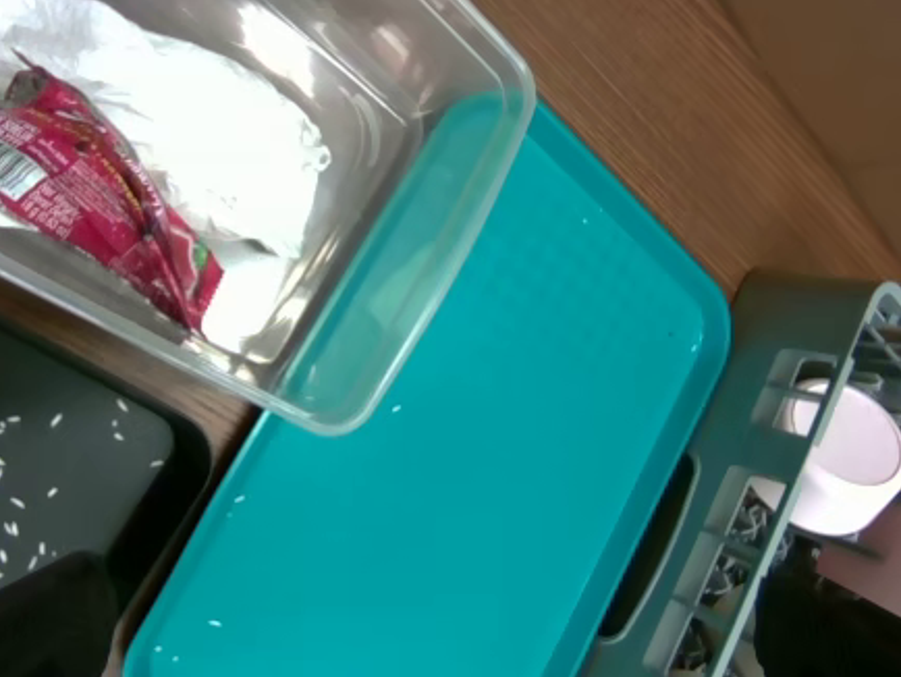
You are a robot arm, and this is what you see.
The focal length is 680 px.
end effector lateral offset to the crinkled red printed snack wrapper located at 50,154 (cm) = 14.6 to the left
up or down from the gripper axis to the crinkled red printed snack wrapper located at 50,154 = up
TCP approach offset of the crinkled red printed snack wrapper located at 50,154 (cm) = 18.7
